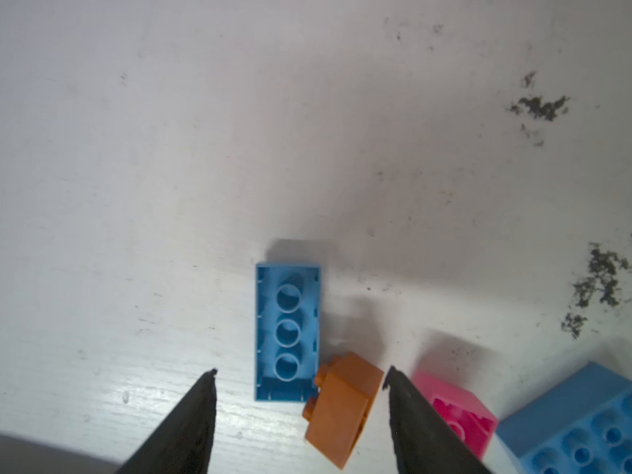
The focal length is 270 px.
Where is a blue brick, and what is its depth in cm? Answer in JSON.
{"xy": [286, 328], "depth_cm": 13.1}
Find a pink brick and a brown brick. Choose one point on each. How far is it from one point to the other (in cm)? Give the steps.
Pink brick: pixel (455, 410), depth ≈ 12.5 cm
Brown brick: pixel (345, 406), depth ≈ 11.5 cm
Difference in the image plane ≈ 5.4 cm
Depth difference = 12.5 − 11.5 = 1.0 cm
Distance = √(difference in the image plane² + depth difference²) = √(5.4² + 1.0²) = 5.5 cm
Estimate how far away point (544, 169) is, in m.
0.137
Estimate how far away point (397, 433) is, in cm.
8.4
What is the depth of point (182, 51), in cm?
13.6
